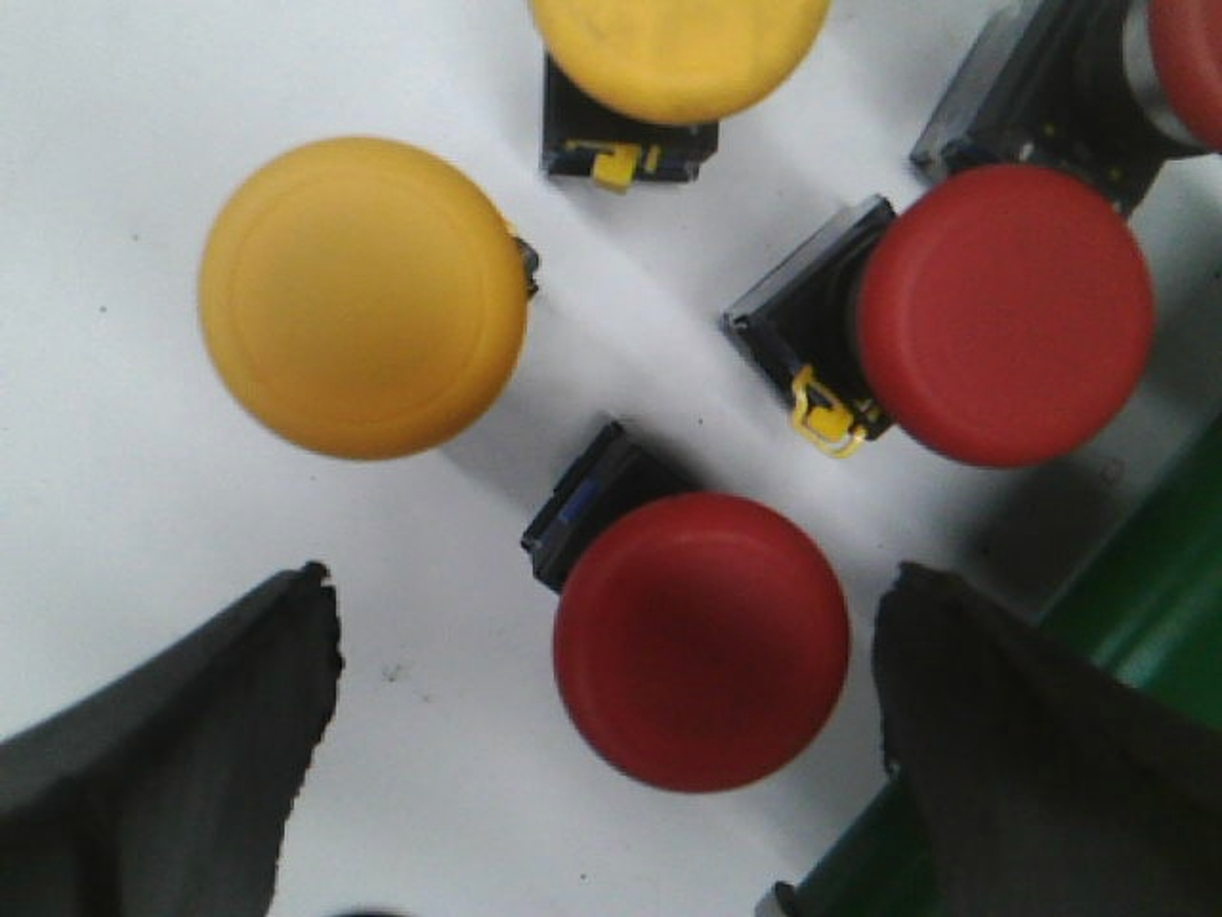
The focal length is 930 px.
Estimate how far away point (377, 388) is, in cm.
11.0
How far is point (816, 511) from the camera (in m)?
0.20
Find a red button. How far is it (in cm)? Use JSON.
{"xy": [701, 621], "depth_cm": 11.7}
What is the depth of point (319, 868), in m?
0.19
